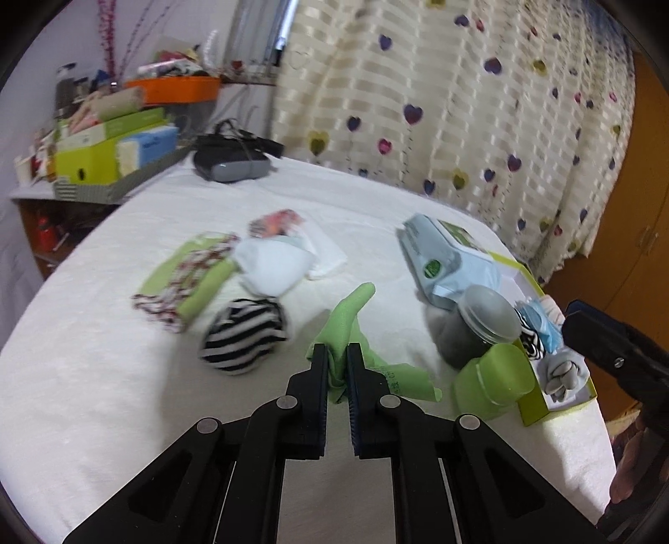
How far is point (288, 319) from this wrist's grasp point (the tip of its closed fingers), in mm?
94

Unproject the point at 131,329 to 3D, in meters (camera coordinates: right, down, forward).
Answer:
(-0.166, 0.036, 0.160)

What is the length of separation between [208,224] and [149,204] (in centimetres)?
12.0

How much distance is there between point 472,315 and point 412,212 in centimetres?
33.8

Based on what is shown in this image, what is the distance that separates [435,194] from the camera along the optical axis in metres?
0.731

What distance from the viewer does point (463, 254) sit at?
24.8 cm

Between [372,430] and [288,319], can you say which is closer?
[372,430]

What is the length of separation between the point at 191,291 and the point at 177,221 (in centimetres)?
16.7

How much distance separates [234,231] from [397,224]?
0.261 m

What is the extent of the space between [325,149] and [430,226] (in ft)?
1.547

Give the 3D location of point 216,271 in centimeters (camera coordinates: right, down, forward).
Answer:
(-10.0, -1.1, 20.4)

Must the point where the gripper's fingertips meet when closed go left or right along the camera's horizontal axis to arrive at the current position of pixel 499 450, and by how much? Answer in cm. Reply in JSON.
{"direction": "right", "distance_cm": 4.6}

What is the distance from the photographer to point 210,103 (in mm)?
588

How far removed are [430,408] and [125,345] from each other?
0.248m

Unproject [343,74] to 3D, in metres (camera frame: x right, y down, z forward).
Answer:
(0.026, -0.547, 0.509)

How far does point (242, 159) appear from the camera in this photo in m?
0.382

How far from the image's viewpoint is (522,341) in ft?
0.812

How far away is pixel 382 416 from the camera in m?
0.074

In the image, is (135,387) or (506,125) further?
(506,125)

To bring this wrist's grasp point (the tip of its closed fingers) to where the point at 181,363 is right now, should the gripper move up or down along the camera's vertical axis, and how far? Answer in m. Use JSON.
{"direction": "down", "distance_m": 0.023}

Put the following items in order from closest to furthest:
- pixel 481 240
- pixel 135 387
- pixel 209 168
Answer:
1. pixel 135 387
2. pixel 209 168
3. pixel 481 240

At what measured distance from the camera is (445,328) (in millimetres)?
231

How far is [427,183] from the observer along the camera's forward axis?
2.295ft

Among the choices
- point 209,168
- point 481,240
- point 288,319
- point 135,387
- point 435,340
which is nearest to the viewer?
point 135,387

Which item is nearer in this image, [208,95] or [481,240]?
[481,240]

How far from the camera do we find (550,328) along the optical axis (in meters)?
0.241

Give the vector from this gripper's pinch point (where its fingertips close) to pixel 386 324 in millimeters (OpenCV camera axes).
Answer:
(51, 3, 111)
